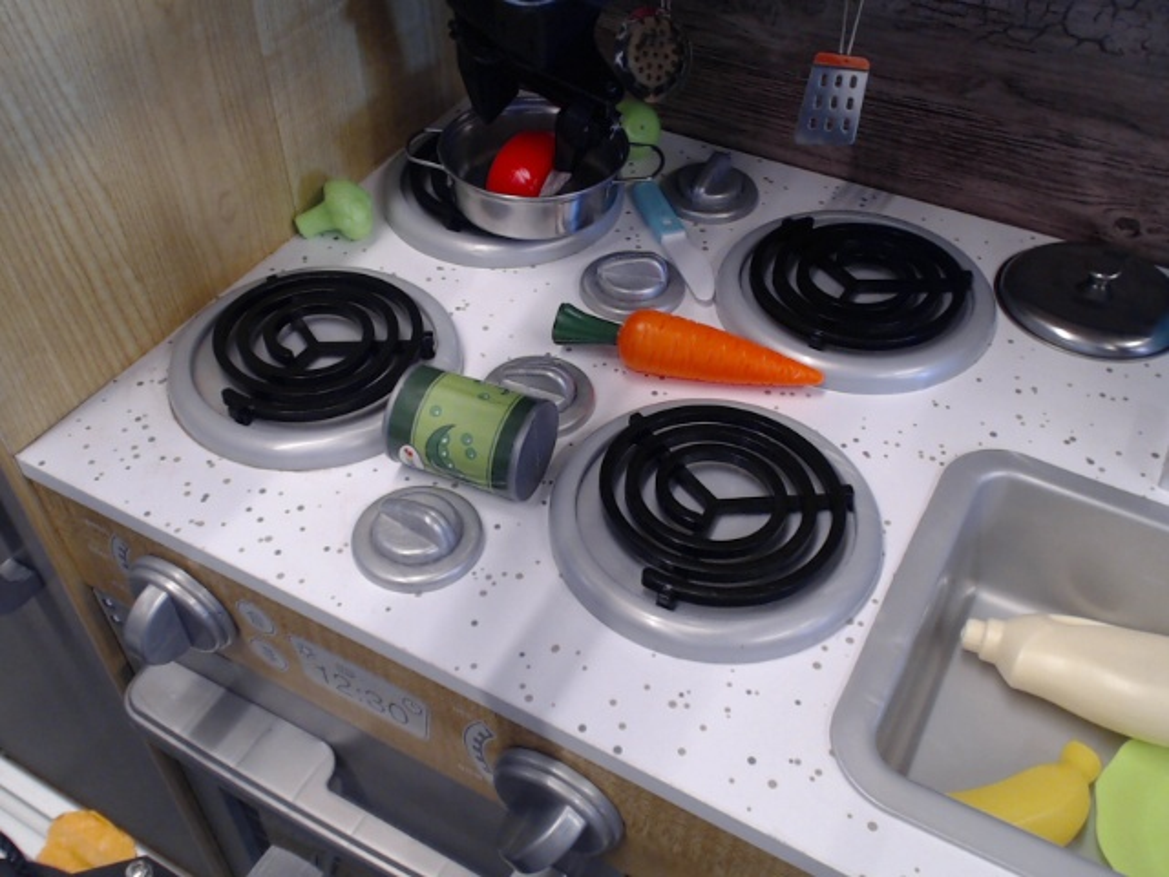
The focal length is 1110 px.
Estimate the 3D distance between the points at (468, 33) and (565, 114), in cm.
6.5
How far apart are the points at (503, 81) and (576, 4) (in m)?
0.083
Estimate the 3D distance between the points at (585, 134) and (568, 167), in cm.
3.0
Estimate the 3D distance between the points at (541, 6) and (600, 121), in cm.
6.8
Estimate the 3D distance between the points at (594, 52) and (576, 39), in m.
0.011
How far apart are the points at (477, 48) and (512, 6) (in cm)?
6.9
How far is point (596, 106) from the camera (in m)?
0.527
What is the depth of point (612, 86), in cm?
51.5
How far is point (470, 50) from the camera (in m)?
0.540
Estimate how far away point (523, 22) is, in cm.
49.8
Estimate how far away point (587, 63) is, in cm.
52.0
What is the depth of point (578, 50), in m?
0.523
